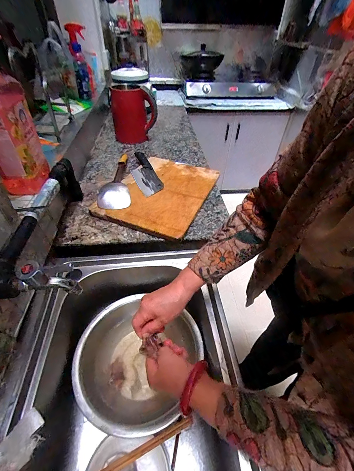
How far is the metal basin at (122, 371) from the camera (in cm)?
51.3
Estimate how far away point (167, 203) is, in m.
0.728
